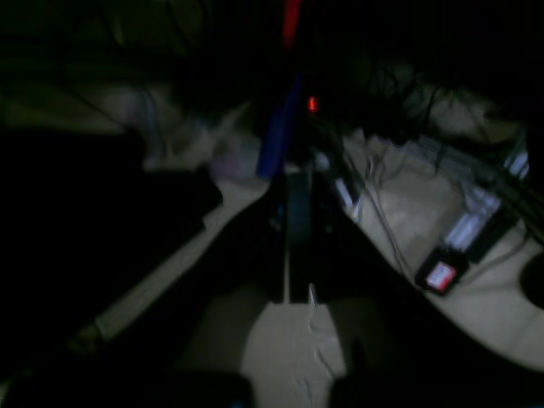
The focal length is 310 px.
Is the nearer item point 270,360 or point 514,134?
point 514,134

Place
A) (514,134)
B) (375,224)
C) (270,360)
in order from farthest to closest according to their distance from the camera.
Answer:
(270,360) > (375,224) > (514,134)

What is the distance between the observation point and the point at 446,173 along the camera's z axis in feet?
2.80

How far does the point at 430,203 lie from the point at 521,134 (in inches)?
11.30

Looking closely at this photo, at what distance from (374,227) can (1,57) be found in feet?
3.04

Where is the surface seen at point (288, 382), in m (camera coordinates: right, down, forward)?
(0.077, 0.808, 1.376)

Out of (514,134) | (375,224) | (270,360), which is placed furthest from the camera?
(270,360)

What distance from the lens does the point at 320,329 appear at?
1.25 m

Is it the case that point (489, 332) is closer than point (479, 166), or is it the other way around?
point (479, 166)

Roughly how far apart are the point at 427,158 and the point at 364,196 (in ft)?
0.71

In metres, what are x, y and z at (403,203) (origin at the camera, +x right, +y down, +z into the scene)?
(0.409, -0.003, 0.927)

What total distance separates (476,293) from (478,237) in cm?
25.3

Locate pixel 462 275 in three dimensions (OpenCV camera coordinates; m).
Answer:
(0.572, 0.214, 0.881)

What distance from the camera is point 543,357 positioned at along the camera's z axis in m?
0.97

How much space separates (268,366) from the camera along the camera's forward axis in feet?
4.54

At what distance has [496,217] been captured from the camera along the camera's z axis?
832 mm

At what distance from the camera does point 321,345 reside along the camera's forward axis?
127.0 cm

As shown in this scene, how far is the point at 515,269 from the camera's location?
922 mm

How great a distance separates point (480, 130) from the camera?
0.76 meters

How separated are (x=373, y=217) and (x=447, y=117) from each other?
36.2 centimetres

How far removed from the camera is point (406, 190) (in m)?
0.91

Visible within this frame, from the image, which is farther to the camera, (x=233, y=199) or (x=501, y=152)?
(x=233, y=199)

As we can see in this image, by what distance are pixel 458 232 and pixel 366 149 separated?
37.2 cm
